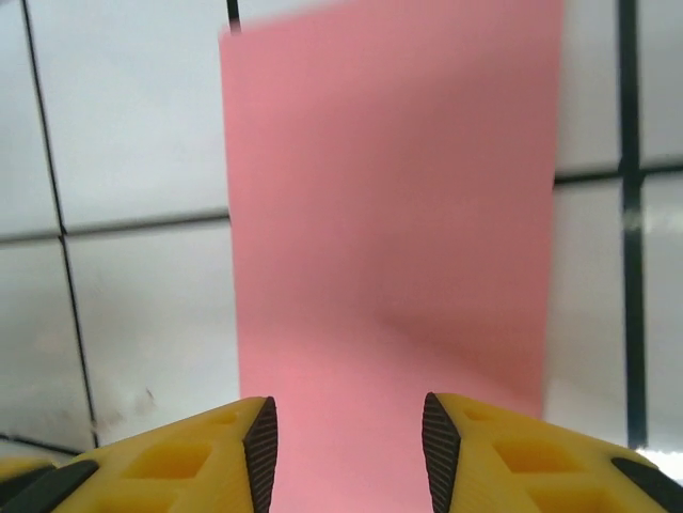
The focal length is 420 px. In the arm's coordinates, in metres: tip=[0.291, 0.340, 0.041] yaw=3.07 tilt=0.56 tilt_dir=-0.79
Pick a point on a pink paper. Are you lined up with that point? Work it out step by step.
Pink paper: pixel (390, 125)
Going straight down, the gripper lands at: (395, 370)
Error right in the picture ≈ -0.001 m
Error up in the picture ≈ 0.068 m
Picture right, in the arm's axes = (cos(yaw), sin(yaw)) = (cos(3.07), sin(3.07)) = (-0.997, 0.072)
Picture up, in the arm's axes = (-sin(yaw), cos(yaw)) = (-0.072, -0.997)
Move = error right × picture right + error up × picture up = -0.001 × (-0.997, 0.072) + 0.068 × (-0.072, -0.997) = (-0.004, -0.068) m
Goal = tip + move = (0.291, 0.340) + (-0.004, -0.068) = (0.287, 0.272) m
Length of the move = √((-0.004)² + (-0.068)²) = 0.068 m
Lined up (within 0.02 m)? 0.068 ≥ 0.02, so no
